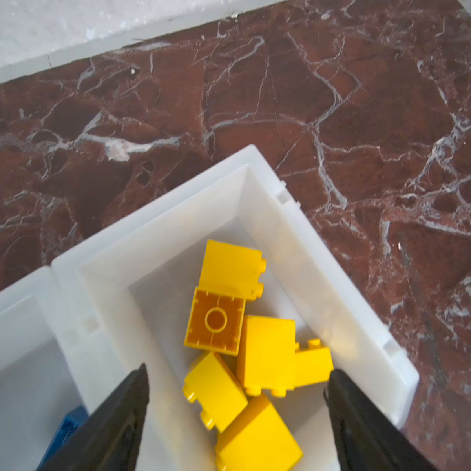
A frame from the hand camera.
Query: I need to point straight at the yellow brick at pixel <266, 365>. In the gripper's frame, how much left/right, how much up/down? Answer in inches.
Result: right by 0.7 in; down by 2.1 in
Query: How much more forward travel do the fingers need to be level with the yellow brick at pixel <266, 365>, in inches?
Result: 2.0 in
